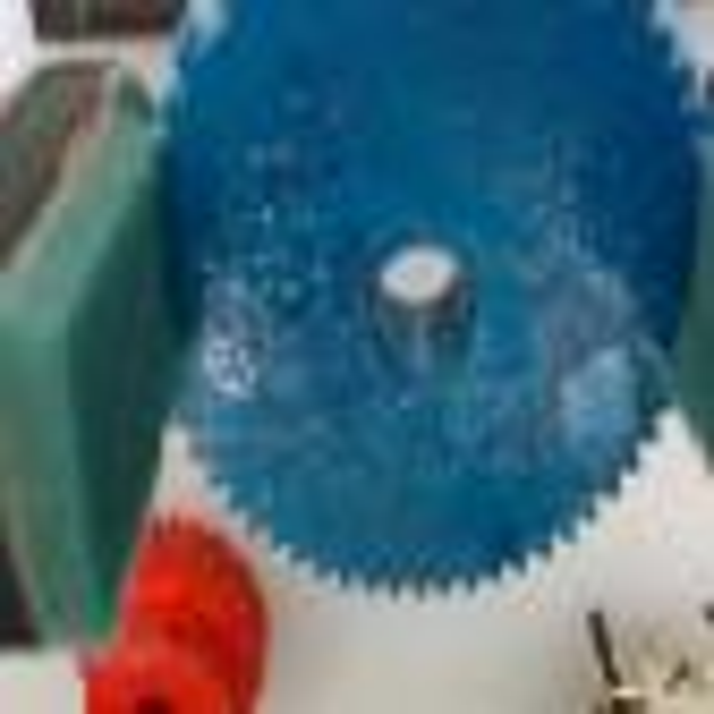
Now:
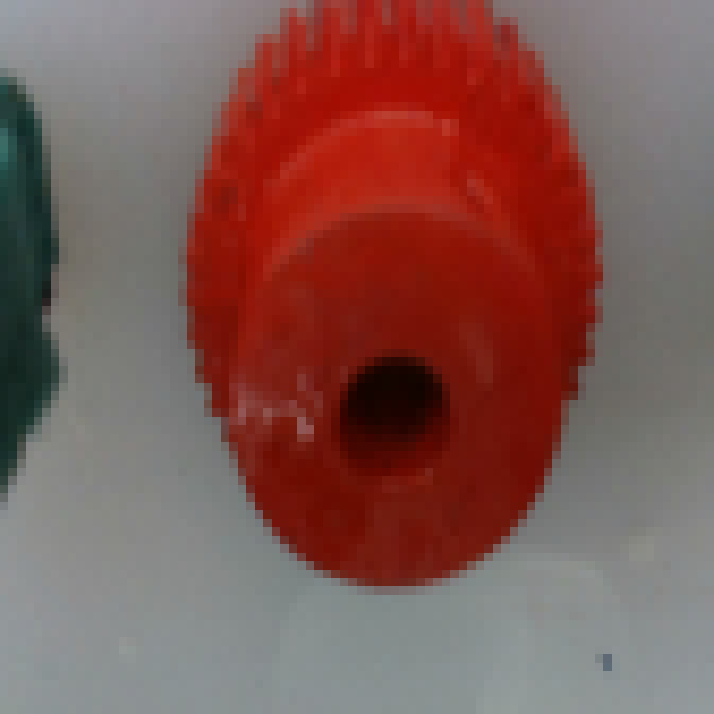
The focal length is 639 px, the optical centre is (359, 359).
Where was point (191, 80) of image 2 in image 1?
out of view
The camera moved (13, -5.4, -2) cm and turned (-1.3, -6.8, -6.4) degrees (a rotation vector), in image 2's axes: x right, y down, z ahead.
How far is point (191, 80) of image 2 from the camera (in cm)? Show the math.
In image 1: out of view, so can't triangulate
Depth ≈ 27.0 cm
